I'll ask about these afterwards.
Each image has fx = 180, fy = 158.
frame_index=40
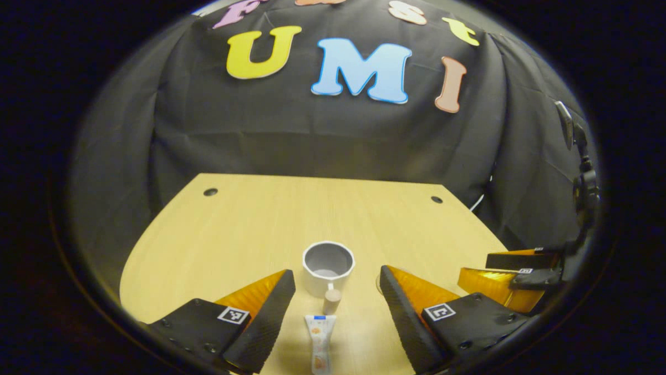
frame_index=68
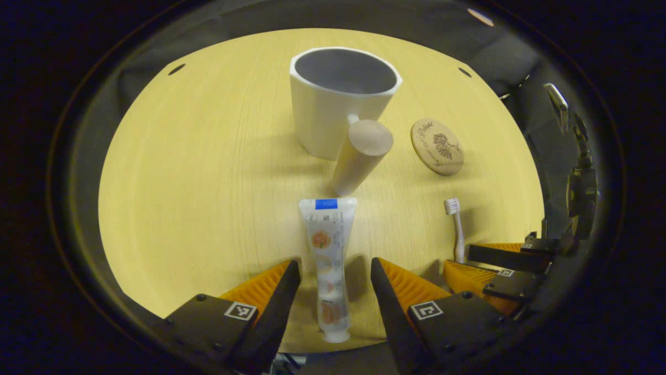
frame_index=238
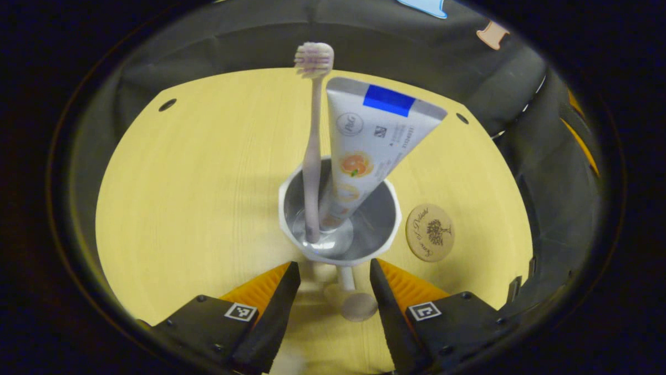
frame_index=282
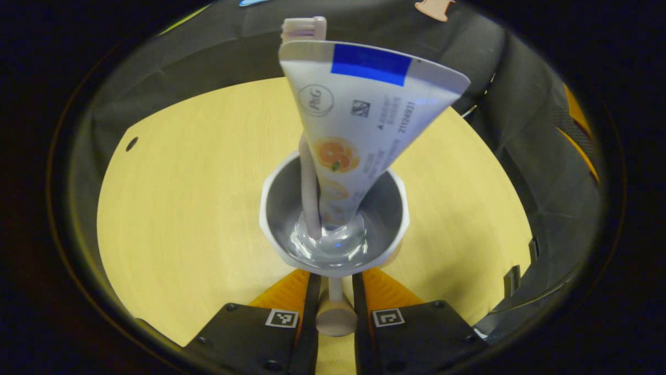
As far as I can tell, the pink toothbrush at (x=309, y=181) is 0.097 m from the camera.
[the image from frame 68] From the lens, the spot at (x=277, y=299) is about 0.082 m away.
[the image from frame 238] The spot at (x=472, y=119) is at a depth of 0.501 m.
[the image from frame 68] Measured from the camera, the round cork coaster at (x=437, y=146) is 0.204 m away.
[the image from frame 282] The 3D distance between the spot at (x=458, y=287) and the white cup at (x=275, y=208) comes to 0.310 m.
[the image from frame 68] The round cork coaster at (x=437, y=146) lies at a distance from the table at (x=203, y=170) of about 0.300 m.
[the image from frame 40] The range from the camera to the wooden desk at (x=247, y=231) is 0.406 m.
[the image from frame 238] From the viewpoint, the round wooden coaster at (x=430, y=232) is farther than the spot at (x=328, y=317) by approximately 0.076 m.
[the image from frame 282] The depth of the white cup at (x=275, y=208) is 0.097 m.
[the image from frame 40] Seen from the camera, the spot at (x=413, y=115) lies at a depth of 0.631 m.
